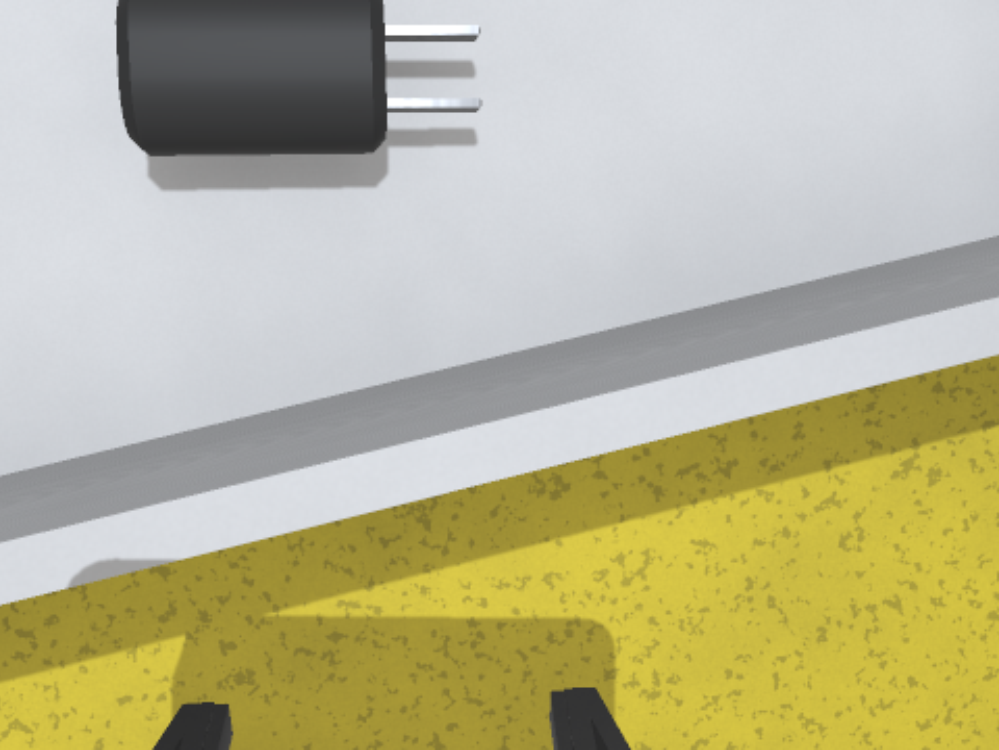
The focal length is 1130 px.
To line the gripper up with the charger, it needs to move 2.1 centimetres left.
Horizontally, point 829,453 is offset from the gripper to the right.
To center point 642,23 on the tool axis, the gripper moves 4.8 centimetres right and 7.8 centimetres up.
